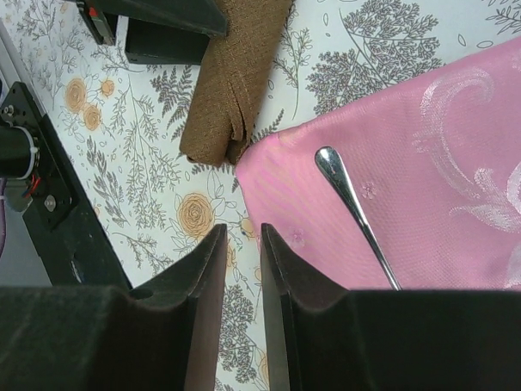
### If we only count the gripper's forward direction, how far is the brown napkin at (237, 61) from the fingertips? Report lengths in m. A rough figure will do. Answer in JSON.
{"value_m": 0.14}

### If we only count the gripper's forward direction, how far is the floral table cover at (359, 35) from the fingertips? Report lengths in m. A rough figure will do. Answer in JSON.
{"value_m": 0.14}

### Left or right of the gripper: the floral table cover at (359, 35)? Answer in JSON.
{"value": "right"}

